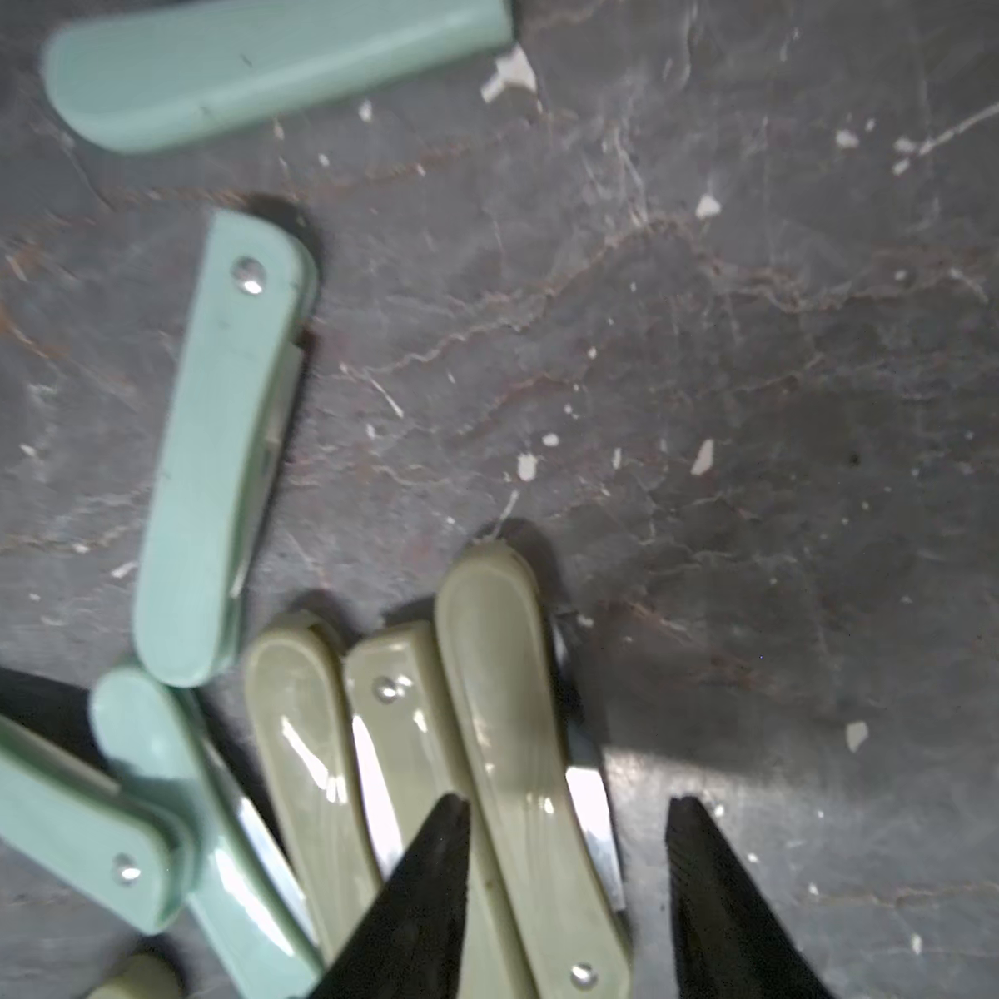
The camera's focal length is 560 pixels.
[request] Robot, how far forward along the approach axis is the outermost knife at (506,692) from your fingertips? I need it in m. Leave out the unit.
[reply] 0.024
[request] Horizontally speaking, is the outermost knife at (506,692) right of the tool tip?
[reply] no
